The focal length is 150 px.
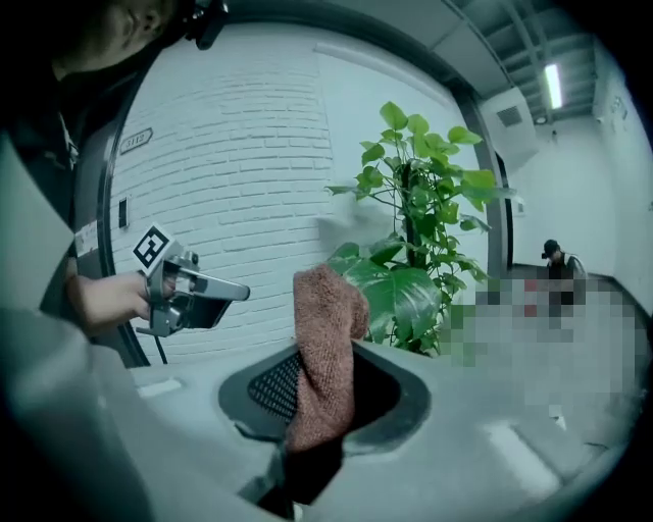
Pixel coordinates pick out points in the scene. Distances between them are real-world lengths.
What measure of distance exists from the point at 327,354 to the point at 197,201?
2.851 feet

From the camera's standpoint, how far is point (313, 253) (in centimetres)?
79.3

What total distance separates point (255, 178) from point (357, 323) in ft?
2.651

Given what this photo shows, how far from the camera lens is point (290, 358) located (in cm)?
7.6

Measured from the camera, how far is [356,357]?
0.079 meters

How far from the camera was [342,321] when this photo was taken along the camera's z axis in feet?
0.275

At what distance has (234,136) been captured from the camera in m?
0.588

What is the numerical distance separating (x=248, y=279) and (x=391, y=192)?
0.977 m

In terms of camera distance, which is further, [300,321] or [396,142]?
[396,142]

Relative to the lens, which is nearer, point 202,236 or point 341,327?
point 341,327

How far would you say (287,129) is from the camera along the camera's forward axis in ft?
2.195

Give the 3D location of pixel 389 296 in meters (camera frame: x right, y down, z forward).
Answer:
(0.132, 0.075, 0.319)

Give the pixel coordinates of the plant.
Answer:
(414, 236)

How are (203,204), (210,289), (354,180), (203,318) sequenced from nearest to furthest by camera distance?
(210,289)
(203,318)
(203,204)
(354,180)

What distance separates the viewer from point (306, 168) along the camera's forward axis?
732 mm

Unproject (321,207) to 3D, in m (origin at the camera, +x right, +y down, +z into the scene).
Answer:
(-0.034, -0.285, 0.780)

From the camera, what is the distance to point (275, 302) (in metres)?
0.755

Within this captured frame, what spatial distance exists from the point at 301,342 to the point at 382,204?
966 millimetres
